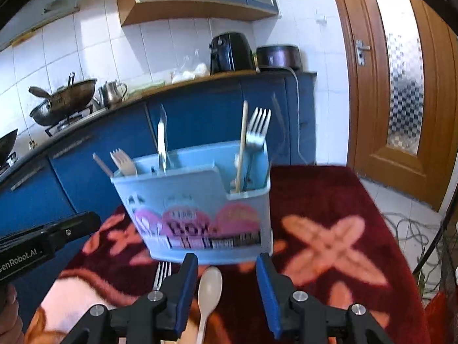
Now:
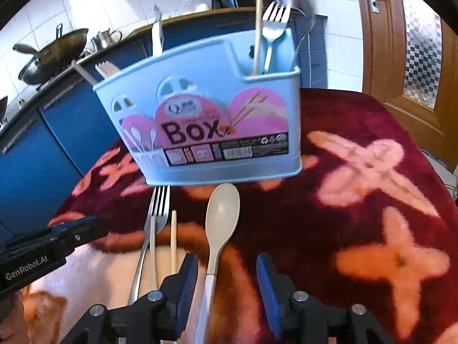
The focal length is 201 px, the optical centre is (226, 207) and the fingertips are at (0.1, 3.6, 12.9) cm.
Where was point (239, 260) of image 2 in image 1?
[221, 323]
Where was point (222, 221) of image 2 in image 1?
[209, 294]
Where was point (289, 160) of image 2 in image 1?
[261, 248]
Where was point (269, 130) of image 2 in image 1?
[246, 230]
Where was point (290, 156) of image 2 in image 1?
[262, 246]
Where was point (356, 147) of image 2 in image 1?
[320, 229]
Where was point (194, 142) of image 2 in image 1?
[190, 235]
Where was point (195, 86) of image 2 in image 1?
[192, 199]
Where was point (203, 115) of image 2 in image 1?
[198, 220]
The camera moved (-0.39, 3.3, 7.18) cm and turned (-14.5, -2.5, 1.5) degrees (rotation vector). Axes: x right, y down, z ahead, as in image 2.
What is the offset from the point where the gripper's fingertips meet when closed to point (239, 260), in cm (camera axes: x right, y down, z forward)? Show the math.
In image 1: (221, 323)
Lens distortion: too large to triangulate
Depth ≈ 14.2 cm
Right of the camera = (x - centre x) · depth / focal length = (239 - 226) · 14.2 / 201 = 0.9 cm
Down from the camera = (y - centre y) · depth / focal length = (260 - 207) · 14.2 / 201 = 3.7 cm
Offset = (right, down, depth) - fingertips = (0.9, 3.7, 14.2) - (0.1, 3.6, 12.9) = (0.8, 0.1, 1.3) cm
Between the fingers? maybe
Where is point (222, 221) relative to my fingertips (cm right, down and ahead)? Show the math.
In image 1: (209, 294)
Lens distortion: too large to triangulate
Depth ≈ 15.8 cm
Right of the camera = (x - centre x) · depth / focal length = (222 - 226) · 15.8 / 201 = -0.3 cm
Down from the camera = (y - centre y) · depth / focal length = (221 - 207) · 15.8 / 201 = 1.1 cm
Offset = (right, down, depth) - fingertips = (-0.3, 1.1, 15.8) - (0.1, 3.6, 12.9) = (-0.4, -2.5, 2.9) cm
Between the fingers? no
